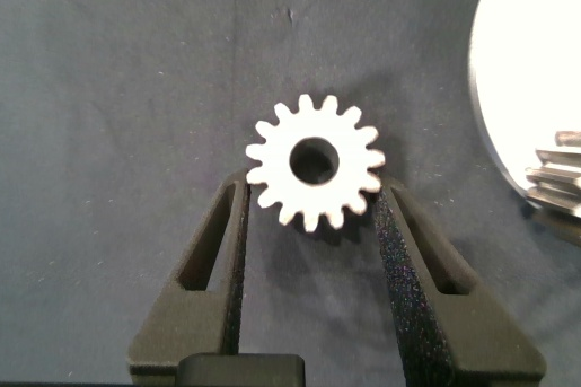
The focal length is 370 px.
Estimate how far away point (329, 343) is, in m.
0.153
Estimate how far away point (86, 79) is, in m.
0.140
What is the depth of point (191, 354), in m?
0.065
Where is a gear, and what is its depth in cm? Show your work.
Position in the image: (316, 139)
Opposite edges: (262, 163), (384, 163)
Apparent span = 384 − 262 = 122 px
True span ≈ 3.8 cm
Distance from the camera = focal length × true span / apparent span = 370 × 3.8 / 122 = 11.5 cm
